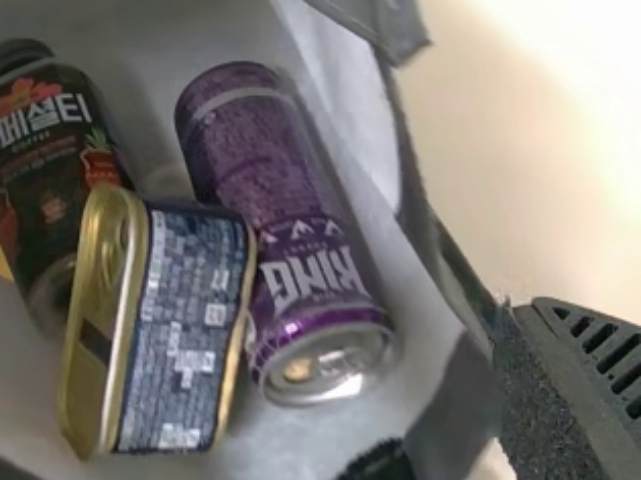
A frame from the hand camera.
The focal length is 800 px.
Input: Tell me the distance from the camera to the spot at x=169, y=340. (in mm)
Output: Its depth is about 279 mm.
Input: What distance separates the spot at x=94, y=440 from the camera? (in mm)
Output: Roughly 277 mm from the viewpoint.
Input: Quick one: how much further out is the spot at x=202, y=350 than the spot at x=627, y=401? (in mm)
Output: Just about 195 mm.
Input: If you stretched a string from the spot at x=202, y=350 straight to the spot at x=169, y=340, how long would it be? (in mm)
Output: I get 13 mm.
Input: Okay, how far behind the spot at x=220, y=334 does the spot at x=230, y=110 sit? (in mm)
Output: by 61 mm
Input: Range to the spot at x=155, y=275? (in mm)
Output: Close to 273 mm.
Input: Measure the straight-line distance from the spot at x=230, y=110 to the spot at x=94, y=440. (in mm)
Output: 152 mm or so.
Input: What distance separates the spot at x=155, y=275 from the spot at x=627, y=401? (in mm)
Output: Roughly 205 mm in a straight line.
